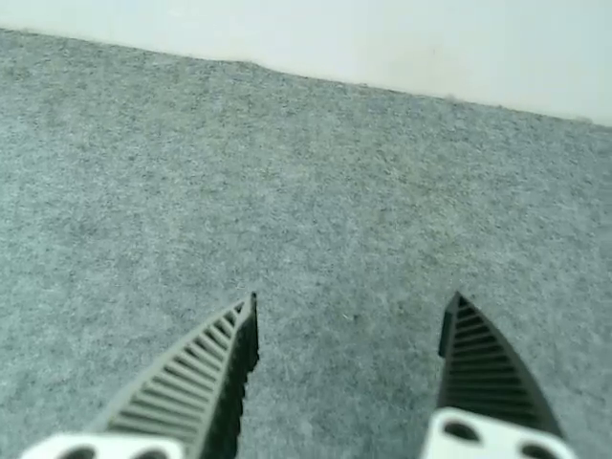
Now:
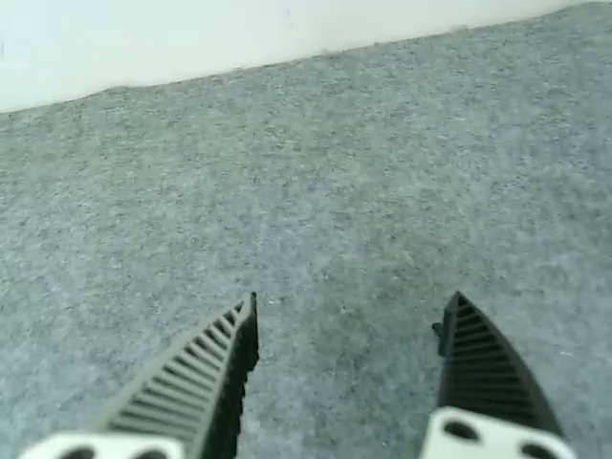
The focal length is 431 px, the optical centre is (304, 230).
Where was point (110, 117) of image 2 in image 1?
[236, 88]
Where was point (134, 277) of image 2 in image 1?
[223, 246]
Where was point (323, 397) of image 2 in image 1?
[373, 424]
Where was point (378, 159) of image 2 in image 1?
[476, 217]
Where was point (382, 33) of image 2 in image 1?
[510, 100]
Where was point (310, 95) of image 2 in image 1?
[426, 133]
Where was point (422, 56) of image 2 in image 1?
[540, 134]
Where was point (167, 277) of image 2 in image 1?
[253, 257]
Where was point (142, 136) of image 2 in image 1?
[261, 116]
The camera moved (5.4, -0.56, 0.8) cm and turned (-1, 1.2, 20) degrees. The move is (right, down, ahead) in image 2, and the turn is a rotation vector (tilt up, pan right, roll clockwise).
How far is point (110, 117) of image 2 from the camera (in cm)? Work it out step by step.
In image 1: (236, 88)
Lens distortion: small
With the camera's turn undone = (236, 88) rotated by (1, -1.2, -20) degrees = (180, 113)
Disparity in x = 180 - 110 = 70 px
Pixels from centre = 180 - 304 = -124 px
Depth = (focal length × move right - pixels from centre × move ahead) / disparity = (431 × 5.4 - (-124) × 0.8) / 70 = (2327.4 - (-99.2)) / 70 = 2426.6 / 70 = 34.7 cm
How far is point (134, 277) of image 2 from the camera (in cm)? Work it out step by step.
In image 1: (223, 246)
Lens distortion: small
With the camera's turn undone = (223, 246) rotated by (1, -1.2, -20) degrees = (223, 267)
Disparity in x = 223 - 134 = 89 px
Pixels from centre = 223 - 304 = -81 px
Depth = (focal length × move right - pixels from centre × move ahead) / disparity = (431 × 5.4 - (-81) × 0.8) / 89 = (2327.4 - (-64.8)) / 89 = 2392.2 / 89 = 26.9 cm
